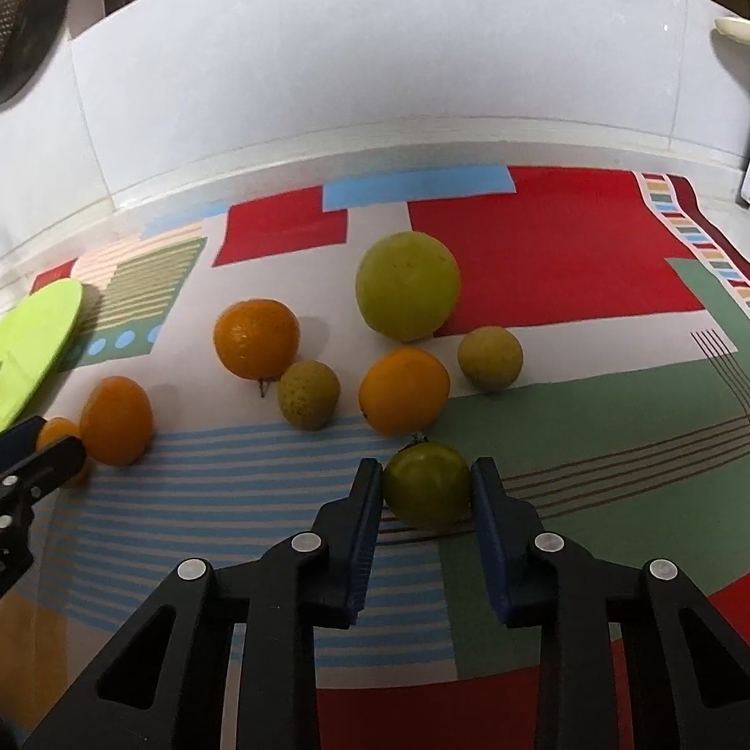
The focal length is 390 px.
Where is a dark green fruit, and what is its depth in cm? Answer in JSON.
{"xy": [426, 483], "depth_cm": 10.7}
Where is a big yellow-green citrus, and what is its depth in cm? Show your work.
Location: (408, 284)
Edges: (380, 333), (434, 237)
Size in the image = sqrt((434 - 380)**2 + (333 - 237)**2) = 110 px
Actual size ~ 4.9 cm
Depth = focal length * actual size / size in the image = 390 * 4.9 / 110 = 17.4 cm
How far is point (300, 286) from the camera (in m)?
0.225
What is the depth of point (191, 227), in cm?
28.3
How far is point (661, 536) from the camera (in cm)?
11.5
